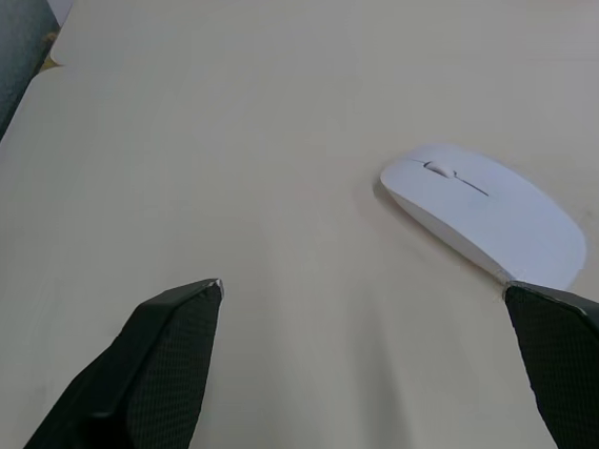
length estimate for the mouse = 4.5 in
